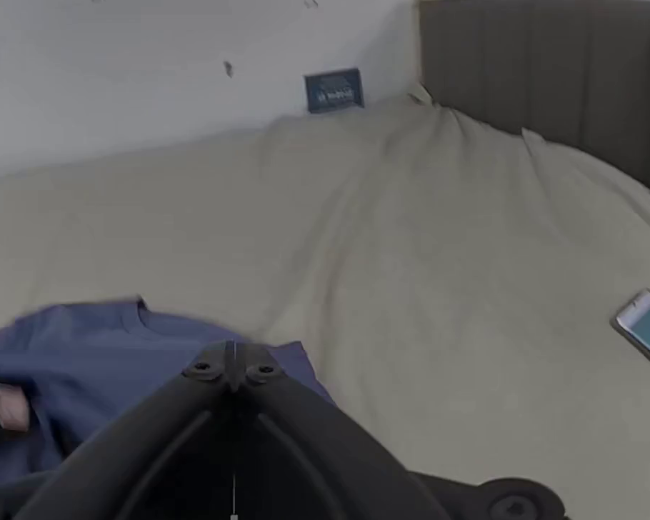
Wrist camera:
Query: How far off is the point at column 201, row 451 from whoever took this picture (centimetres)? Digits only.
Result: 8.3
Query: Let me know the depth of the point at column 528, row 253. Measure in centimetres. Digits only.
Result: 48.2
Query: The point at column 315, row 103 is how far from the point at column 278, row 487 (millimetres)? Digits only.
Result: 1209
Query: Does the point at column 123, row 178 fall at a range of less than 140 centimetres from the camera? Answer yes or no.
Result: Yes
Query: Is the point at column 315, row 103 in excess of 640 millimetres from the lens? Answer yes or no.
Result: Yes
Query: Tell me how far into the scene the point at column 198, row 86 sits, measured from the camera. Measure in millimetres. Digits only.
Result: 1044
